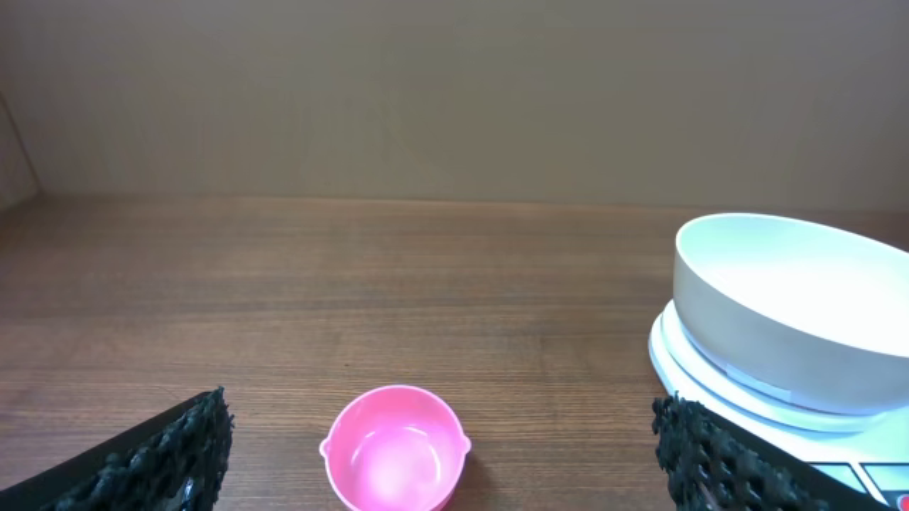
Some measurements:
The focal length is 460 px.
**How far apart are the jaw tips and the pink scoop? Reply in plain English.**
approx 202 millimeters

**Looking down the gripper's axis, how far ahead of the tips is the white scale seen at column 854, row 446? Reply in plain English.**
Looks like 122 millimeters.

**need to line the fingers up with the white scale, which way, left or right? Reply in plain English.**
Right, as far as I can tell.

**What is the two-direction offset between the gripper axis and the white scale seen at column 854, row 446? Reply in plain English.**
Go 235 millimeters to the right and 146 millimeters down.

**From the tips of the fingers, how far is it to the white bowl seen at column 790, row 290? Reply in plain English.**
It measures 372 millimeters.

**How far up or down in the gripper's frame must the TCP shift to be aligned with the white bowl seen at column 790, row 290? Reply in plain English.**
The up/down offset of the white bowl seen at column 790, row 290 from the tool axis, in the end effector's frame, is 109 millimeters down.

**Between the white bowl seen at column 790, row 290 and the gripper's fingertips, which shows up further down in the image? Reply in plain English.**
In the image, the gripper's fingertips appear further down.

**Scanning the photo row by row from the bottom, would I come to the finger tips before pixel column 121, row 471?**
No.

